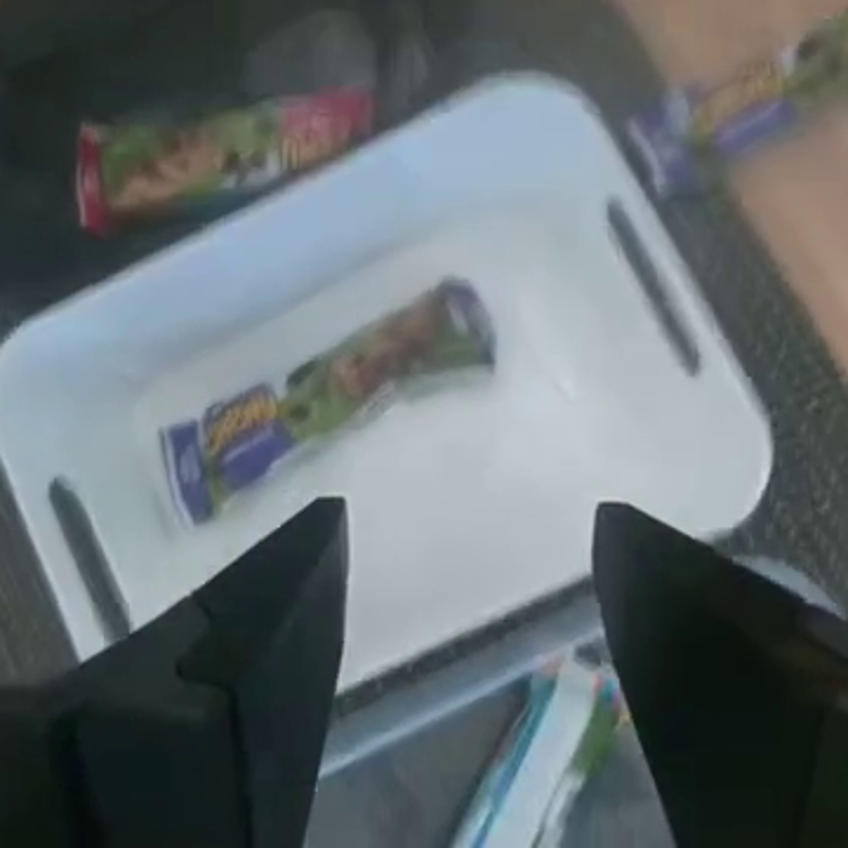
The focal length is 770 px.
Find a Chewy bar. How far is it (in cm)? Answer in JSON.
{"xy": [427, 342], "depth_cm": 26.5}
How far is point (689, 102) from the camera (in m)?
0.28
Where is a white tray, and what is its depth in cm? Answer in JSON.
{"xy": [491, 196], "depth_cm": 27.5}
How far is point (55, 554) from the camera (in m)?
0.22
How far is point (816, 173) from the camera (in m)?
0.28
